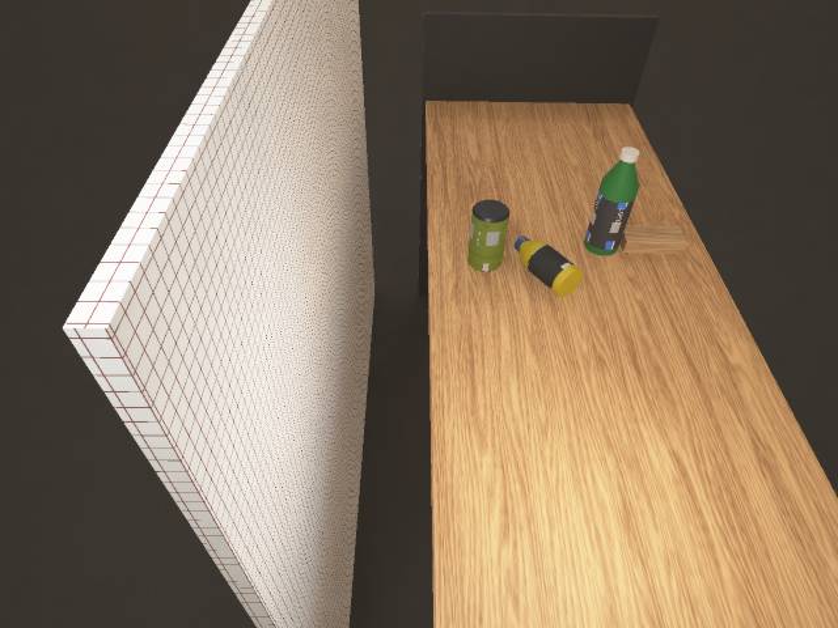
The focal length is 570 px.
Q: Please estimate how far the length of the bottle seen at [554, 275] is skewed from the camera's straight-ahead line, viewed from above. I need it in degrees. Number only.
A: 35
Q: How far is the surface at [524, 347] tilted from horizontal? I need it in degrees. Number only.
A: 0
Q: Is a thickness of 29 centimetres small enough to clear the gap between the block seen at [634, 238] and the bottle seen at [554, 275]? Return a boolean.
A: False
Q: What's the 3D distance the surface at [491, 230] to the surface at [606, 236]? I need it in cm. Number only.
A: 24
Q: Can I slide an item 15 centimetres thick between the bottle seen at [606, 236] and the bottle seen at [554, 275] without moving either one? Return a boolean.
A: False
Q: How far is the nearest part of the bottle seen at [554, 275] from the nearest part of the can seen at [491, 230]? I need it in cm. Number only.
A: 2
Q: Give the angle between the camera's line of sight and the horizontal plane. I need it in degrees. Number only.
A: 47
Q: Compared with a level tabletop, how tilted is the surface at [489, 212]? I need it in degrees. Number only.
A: 2
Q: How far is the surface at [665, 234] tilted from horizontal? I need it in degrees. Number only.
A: 0
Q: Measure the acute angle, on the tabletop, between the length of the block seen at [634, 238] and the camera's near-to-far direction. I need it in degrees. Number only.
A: 90
